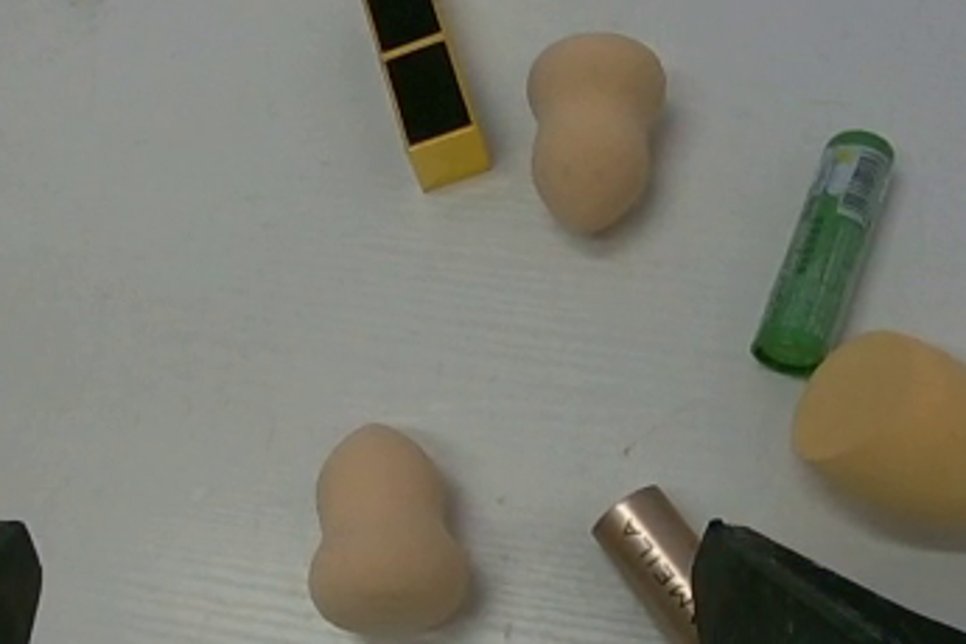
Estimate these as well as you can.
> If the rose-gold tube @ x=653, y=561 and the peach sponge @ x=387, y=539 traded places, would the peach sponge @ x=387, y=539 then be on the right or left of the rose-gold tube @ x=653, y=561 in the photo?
Right
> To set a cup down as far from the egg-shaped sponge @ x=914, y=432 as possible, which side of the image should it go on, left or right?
Left
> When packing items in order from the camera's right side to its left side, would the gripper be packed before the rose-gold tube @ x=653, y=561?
No
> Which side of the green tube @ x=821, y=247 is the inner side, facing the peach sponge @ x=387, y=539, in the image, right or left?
Left
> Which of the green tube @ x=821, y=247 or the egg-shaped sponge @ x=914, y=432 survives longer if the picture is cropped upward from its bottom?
The green tube
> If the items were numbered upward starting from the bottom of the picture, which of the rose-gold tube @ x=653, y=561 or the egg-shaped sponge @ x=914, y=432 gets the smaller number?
The rose-gold tube
